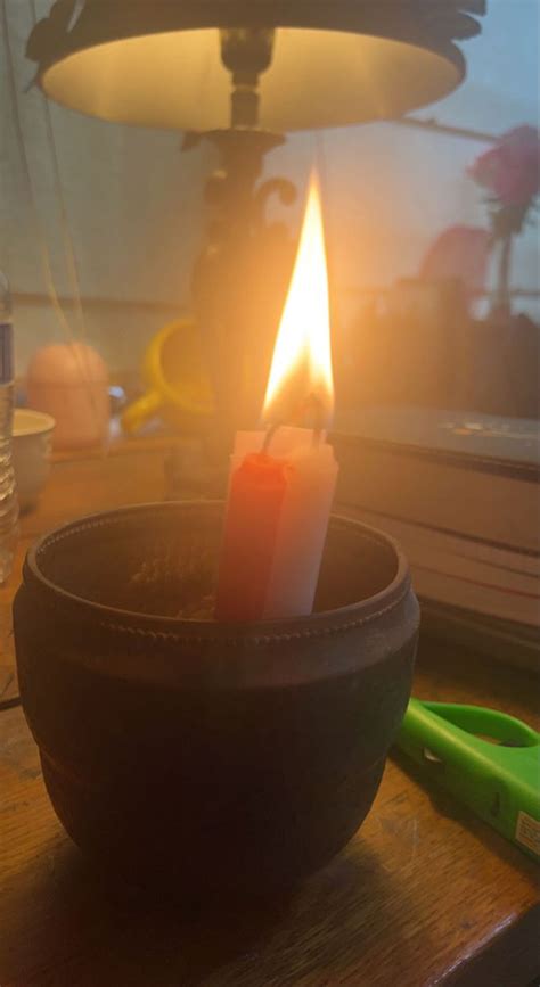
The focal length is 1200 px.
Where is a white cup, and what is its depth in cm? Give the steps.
Location: (31, 453)
Edges: (27, 510), (33, 411)
Size in the image = √((33 − 27)² + (510 − 411)²) = 99 px
Actual size ≈ 4.7 cm
Distance from the camera = focal length × actual size ÷ size in the image = 1200 × 4.7 ÷ 99 = 57.0 cm
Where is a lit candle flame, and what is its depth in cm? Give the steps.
Location: (304, 329)
Edges: (288, 422), (316, 174)
Size in the image = √((316 − 288)² + (422 − 174)²) = 250 px
Actual size ≈ 6.5 cm
Distance from the camera = focal length × actual size ÷ size in the image = 1200 × 6.5 ÷ 250 = 31.2 cm
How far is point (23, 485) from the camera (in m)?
0.572
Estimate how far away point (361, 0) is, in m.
0.570
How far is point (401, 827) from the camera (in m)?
0.326
